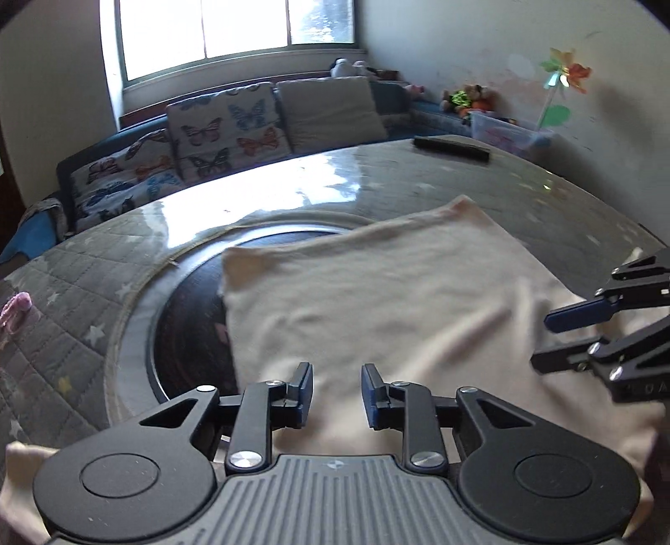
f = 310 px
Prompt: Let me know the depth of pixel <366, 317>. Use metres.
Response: Close to 0.229 metres.

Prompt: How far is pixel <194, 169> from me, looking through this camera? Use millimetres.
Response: Close to 1410 millimetres.

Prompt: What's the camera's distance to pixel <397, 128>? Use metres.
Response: The depth is 1.870 metres.

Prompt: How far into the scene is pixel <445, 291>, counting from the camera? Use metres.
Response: Close to 0.244 metres.

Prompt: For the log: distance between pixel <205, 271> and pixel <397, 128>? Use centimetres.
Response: Best guess: 200.3 centimetres.

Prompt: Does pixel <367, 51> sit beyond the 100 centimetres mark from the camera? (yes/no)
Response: yes

